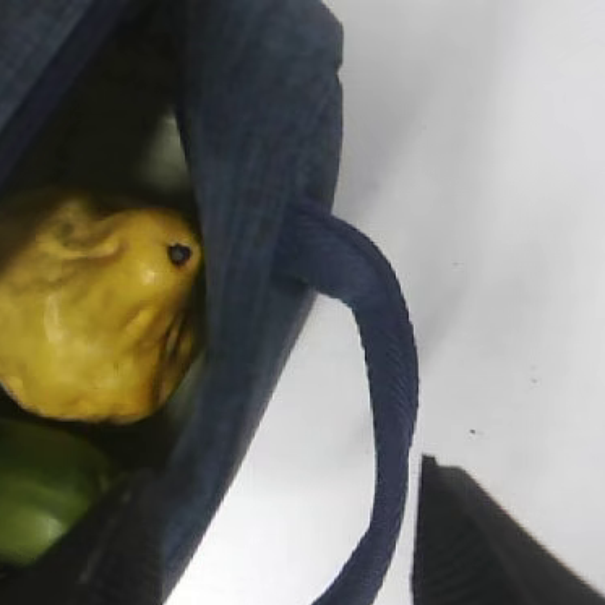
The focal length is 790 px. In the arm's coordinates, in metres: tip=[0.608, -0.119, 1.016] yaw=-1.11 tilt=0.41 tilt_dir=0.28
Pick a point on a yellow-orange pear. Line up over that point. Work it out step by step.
Yellow-orange pear: at (77, 308)
Going straight down, the gripper lands at: (242, 406)
Error right in the picture ~ -0.048 m
Error up in the picture ~ 0.037 m
Picture right, in the arm's axes = (cos(yaw), sin(yaw)) = (cos(-1.11), sin(-1.11)) = (0.445, -0.896)
Picture up, in the arm's axes = (-sin(yaw), cos(yaw)) = (0.896, 0.445)
Move = error right * picture right + error up * picture up = -0.048 * (0.445, -0.896) + 0.037 * (0.896, 0.445) = (0.012, 0.059) m
Goal = tip + move = (0.608, -0.119) + (0.012, 0.059) = (0.620, -0.060) m
Distance to move = sqrt(0.012**2 + 0.059**2) = 0.060 m
Lined up already (within 0.02 m)? 0.060 >= 0.02, so no
